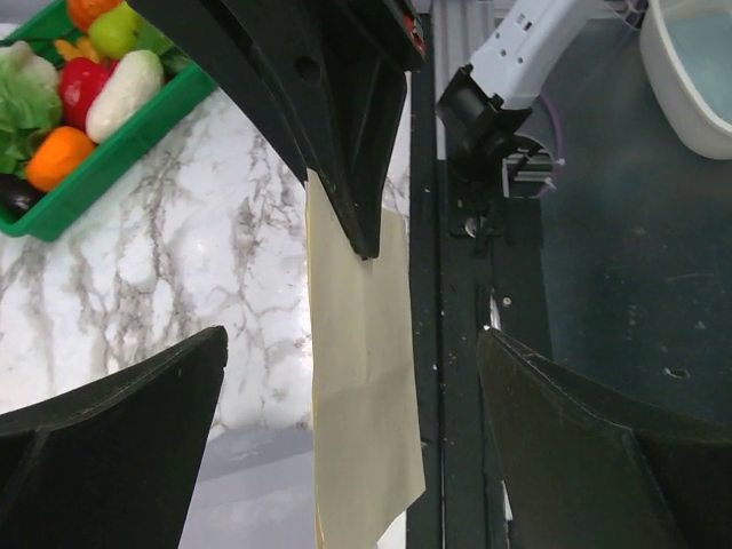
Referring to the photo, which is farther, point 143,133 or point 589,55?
point 589,55

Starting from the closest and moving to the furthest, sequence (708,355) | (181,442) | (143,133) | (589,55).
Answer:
(181,442), (708,355), (143,133), (589,55)

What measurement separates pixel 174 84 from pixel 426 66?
0.34m

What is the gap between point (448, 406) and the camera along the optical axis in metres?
0.48

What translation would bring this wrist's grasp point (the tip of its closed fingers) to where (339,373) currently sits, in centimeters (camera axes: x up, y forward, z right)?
(-1.7, 2.3, -0.5)

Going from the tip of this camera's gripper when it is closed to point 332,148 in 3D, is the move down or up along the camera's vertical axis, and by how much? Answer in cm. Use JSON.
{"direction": "up", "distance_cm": 6.6}

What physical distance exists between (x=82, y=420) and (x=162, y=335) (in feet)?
1.58

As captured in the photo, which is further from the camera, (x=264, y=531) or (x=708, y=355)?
(x=708, y=355)

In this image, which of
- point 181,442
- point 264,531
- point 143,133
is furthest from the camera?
point 143,133

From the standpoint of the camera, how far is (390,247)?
8.67 inches

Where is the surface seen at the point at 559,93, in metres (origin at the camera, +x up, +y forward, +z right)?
(0.259, 0.616, 0.264)

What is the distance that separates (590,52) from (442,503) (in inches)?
25.02

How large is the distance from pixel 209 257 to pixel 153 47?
27.5cm

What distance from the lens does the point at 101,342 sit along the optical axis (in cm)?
51.4

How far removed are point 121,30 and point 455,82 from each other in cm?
45.4

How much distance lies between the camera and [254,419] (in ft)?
1.58

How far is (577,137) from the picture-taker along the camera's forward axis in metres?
0.59

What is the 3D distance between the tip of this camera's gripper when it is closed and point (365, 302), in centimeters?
4.6

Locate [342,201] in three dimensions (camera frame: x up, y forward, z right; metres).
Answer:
(0.031, 0.175, -0.010)

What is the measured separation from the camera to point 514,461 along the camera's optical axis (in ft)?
0.36

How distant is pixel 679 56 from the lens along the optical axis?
61.7cm

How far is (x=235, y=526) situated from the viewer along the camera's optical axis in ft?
1.47

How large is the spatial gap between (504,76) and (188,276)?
0.41 meters

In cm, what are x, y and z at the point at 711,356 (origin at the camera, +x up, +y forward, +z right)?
(-8.5, 49.2, 38.1)

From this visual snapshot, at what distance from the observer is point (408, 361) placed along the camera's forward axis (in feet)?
0.74

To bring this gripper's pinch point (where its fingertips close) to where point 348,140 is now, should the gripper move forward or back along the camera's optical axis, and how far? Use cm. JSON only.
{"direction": "forward", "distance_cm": 2.6}
